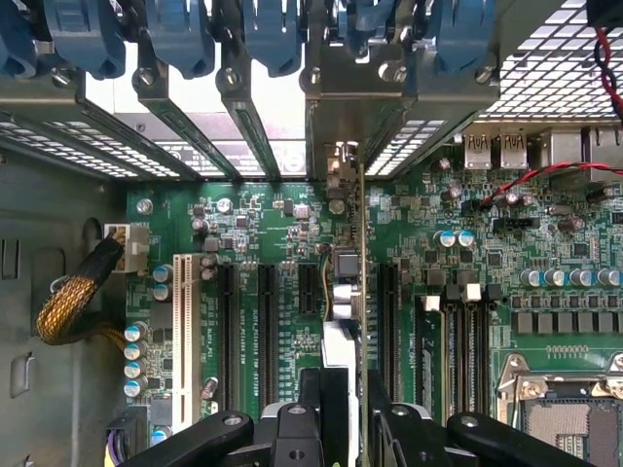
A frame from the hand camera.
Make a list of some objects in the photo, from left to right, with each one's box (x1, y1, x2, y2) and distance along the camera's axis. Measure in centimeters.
1. blue plastic clip: [44, 0, 126, 79]; 7.9 cm
2. green motherboard: [127, 169, 623, 467]; 20.0 cm
3. blue plastic clip: [145, 0, 215, 80]; 7.9 cm
4. blue plastic clip: [242, 0, 302, 77]; 8.0 cm
5. blue plastic clip: [338, 0, 394, 57]; 8.6 cm
6. blue plastic clip: [427, 0, 496, 74]; 7.9 cm
7. red wire: [480, 162, 623, 207]; 16.3 cm
8. red wire: [595, 27, 623, 110]; 8.3 cm

